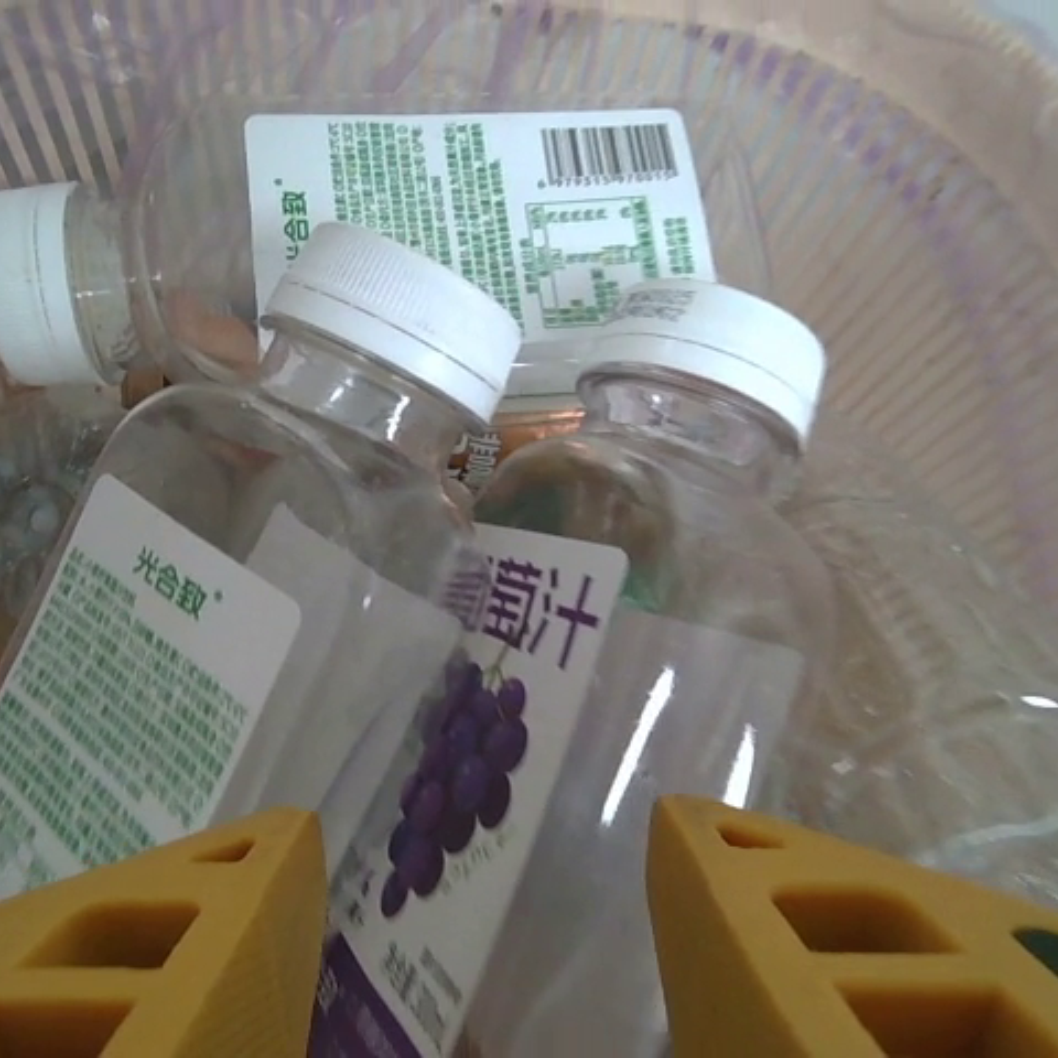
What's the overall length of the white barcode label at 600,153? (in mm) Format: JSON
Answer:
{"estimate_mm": 26}
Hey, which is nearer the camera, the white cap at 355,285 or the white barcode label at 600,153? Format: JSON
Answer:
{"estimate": "white cap"}
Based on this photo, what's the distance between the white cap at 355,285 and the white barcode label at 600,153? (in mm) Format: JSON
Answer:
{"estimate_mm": 76}
